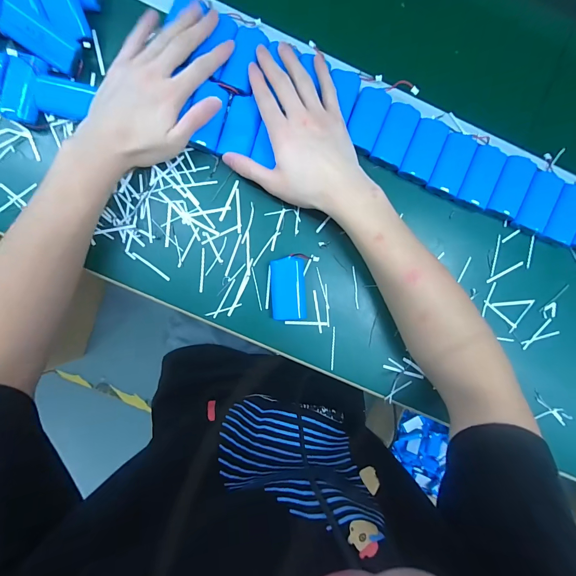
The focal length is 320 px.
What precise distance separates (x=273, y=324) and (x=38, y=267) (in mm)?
232

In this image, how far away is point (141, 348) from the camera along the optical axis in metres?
1.055

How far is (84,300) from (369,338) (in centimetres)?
97.9

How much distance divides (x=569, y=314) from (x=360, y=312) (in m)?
0.291

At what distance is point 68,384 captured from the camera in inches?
40.27

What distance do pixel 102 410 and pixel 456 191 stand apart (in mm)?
1160

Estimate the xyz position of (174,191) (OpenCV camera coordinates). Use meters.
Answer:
(-0.128, -0.110, 0.368)

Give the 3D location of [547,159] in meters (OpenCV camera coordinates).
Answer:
(0.315, -0.156, 0.393)

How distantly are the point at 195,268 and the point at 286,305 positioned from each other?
0.372 ft

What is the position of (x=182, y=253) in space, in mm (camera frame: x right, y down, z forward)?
(-120, -39, 370)

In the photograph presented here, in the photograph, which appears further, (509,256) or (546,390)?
(546,390)

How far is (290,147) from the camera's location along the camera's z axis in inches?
12.60

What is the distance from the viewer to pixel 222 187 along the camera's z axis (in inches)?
14.62

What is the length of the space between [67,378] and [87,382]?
2.21 inches

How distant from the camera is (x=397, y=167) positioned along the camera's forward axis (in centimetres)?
36.8

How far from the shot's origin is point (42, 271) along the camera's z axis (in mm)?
295

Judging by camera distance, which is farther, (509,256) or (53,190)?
(509,256)

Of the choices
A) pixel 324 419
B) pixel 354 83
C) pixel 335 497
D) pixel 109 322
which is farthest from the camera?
pixel 109 322

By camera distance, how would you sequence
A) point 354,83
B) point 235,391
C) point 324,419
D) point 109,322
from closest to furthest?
1. point 354,83
2. point 324,419
3. point 235,391
4. point 109,322

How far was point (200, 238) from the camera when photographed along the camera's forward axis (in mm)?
370

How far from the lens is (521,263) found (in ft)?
1.270

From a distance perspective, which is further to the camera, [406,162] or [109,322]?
[109,322]

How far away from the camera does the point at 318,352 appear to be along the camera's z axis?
1.243 feet
